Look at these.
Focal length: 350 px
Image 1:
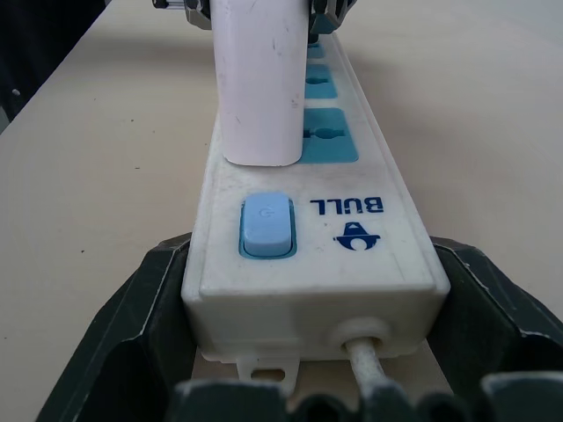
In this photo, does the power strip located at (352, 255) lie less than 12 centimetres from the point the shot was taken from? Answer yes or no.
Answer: Yes
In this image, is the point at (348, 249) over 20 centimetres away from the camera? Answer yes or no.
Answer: No
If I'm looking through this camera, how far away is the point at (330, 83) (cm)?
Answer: Approximately 13.4 centimetres.
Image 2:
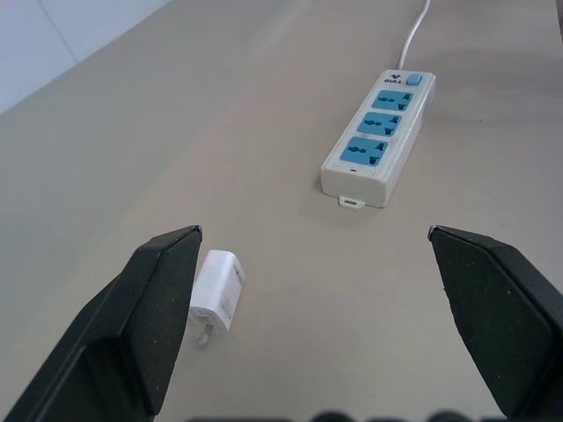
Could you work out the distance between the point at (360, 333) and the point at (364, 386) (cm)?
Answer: It comes to 3.3 centimetres.
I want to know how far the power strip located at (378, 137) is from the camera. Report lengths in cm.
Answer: 31.0 centimetres from the camera.
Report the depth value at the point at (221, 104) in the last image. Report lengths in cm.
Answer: 46.5 centimetres, roughly.
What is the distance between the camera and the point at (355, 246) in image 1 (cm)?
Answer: Maybe 7.6 centimetres.
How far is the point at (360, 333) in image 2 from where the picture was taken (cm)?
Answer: Roughly 23.0 centimetres from the viewpoint.
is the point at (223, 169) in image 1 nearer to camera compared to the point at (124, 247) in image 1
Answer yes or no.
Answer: Yes
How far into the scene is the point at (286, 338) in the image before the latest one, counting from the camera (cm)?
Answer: Its depth is about 7.6 centimetres.
